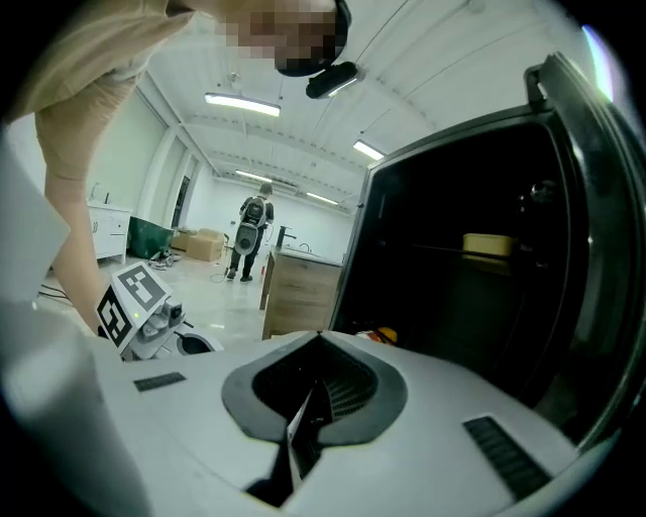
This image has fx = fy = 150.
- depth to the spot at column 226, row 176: 433.3 cm
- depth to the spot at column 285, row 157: 348.3 cm
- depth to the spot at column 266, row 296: 163.1 cm
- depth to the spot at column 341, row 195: 479.9 cm
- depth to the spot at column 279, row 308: 91.4 cm
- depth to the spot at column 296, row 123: 221.5 cm
